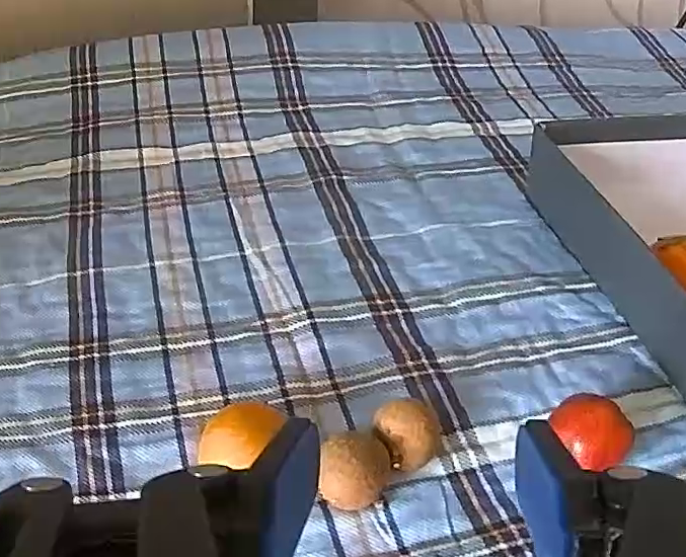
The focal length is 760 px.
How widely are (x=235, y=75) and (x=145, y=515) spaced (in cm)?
39.5

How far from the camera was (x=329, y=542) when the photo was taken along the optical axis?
9.15 inches

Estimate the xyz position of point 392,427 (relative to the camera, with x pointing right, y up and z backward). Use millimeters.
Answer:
(16, -49, -247)

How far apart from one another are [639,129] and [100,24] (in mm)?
404

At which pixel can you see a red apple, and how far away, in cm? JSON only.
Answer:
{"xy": [590, 429], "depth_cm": 23.8}

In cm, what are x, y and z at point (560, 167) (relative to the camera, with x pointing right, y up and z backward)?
(10.0, 5.1, -33.7)

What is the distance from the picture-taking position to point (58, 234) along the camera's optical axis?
347 millimetres

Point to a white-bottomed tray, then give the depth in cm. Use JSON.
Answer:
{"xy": [609, 254], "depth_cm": 31.0}

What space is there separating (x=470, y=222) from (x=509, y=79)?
0.538 feet

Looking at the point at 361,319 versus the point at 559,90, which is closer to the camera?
the point at 361,319

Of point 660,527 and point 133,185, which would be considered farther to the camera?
point 133,185

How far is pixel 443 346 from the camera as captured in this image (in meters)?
0.301

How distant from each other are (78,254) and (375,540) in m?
0.193

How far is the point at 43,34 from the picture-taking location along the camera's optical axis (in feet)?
1.768

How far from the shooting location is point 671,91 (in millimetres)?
494

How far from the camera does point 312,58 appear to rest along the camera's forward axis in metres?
0.466

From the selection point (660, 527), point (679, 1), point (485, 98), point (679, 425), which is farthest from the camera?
point (679, 1)

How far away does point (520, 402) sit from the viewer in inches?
10.90

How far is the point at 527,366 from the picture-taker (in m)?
0.292
